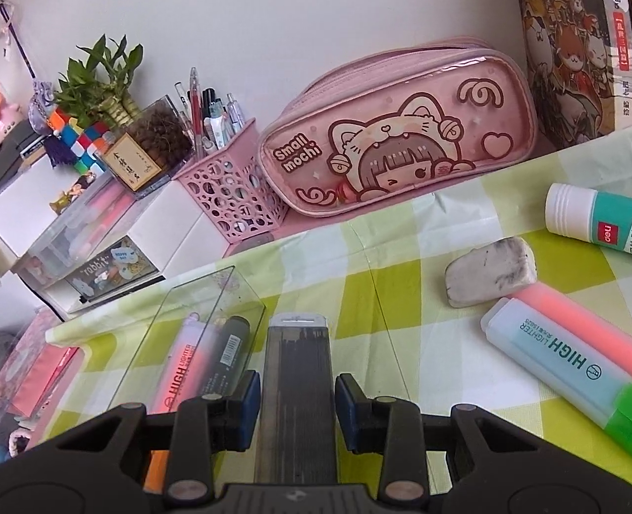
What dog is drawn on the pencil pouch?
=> It's a girl in a cat hood, not a dog.
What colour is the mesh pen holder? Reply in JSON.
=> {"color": "pink"}
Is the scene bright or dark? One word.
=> Bright
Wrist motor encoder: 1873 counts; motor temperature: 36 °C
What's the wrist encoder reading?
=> 1873 counts
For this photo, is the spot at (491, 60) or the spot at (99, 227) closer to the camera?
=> spot at (491, 60)
